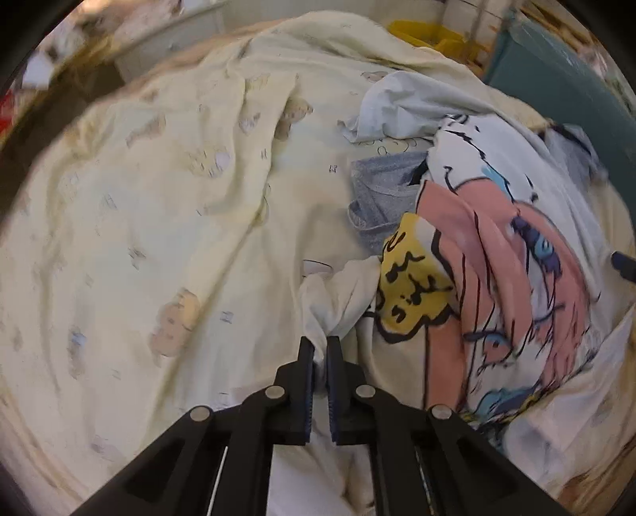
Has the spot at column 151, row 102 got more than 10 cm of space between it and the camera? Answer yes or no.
Yes.
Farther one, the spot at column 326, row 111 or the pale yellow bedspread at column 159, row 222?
The spot at column 326, row 111.
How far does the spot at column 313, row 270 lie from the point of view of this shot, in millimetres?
179 mm.
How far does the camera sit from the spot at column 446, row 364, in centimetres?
12.4 cm.
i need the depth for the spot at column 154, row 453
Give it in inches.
1.8 in.
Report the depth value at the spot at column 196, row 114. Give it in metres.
0.232 m.
